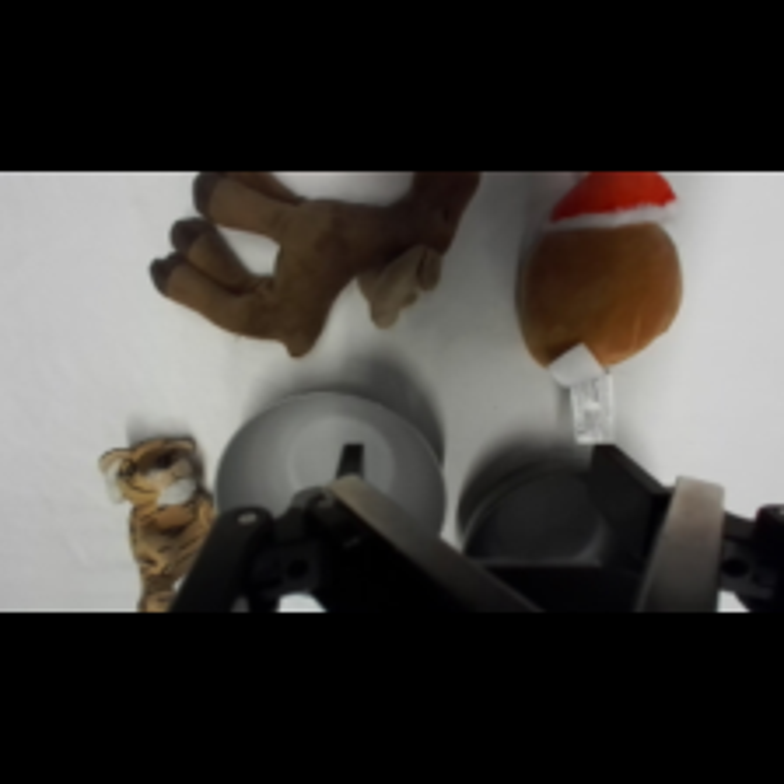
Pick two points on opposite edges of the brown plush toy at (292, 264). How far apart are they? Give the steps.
Real span: about 19.6 cm
Edges: (155, 264), (439, 264)
Apparent span = 439 - 155 = 284 px
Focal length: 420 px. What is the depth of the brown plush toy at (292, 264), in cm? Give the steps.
Depth = focal length * real span / apparent span = 420 * 19.6 / 284 = 29.0 cm
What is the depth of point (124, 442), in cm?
37.1
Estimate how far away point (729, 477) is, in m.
0.369
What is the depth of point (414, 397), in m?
0.353
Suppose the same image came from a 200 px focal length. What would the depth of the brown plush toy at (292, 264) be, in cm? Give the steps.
Depth = focal length * real span / apparent span = 200 * 19.6 / 284 = 13.8 cm
